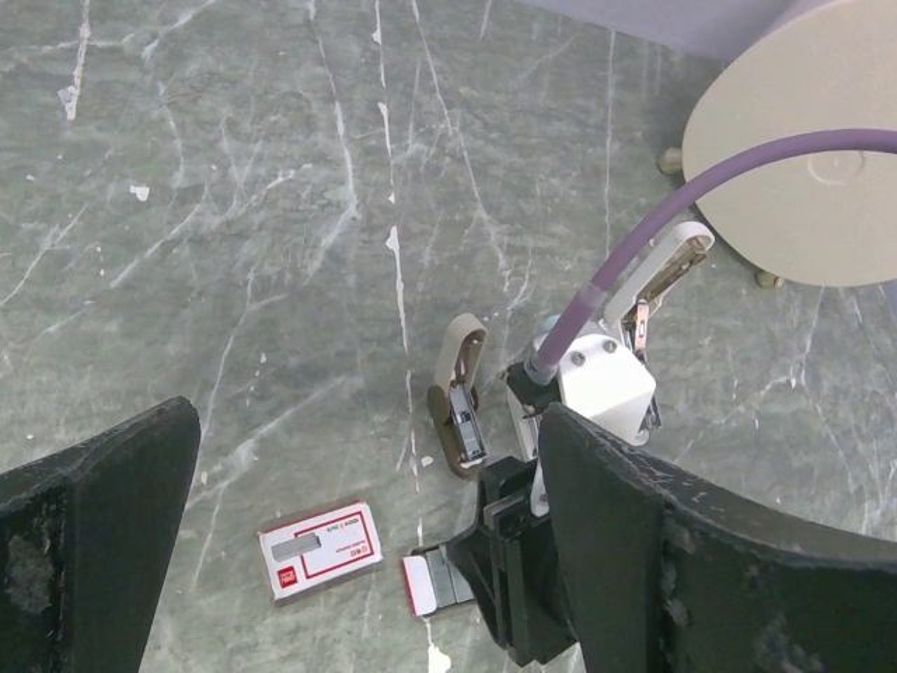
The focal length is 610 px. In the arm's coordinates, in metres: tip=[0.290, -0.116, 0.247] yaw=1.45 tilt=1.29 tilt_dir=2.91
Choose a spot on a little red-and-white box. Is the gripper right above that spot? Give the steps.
Little red-and-white box: at (320, 547)
Spot straight below the gripper: (228, 509)
Error right in the image: about 0.053 m
Error up in the image: about -0.020 m
Image right, in the arm's axes = (cos(yaw), sin(yaw)) = (cos(1.45), sin(1.45)) = (0.121, 0.993)
Image up, in the arm's axes = (-sin(yaw), cos(yaw)) = (-0.993, 0.121)
Move = error right * image right + error up * image up = 0.053 * (0.121, 0.993) + (-0.020) * (-0.993, 0.121) = (0.026, 0.050) m
Target = tip + move = (0.290, -0.116) + (0.026, 0.050) = (0.316, -0.066) m
Distance to move = sqrt(0.026^2 + 0.050^2) = 0.056 m
Lined up (within 0.02 m)? 0.056 >= 0.02, so no
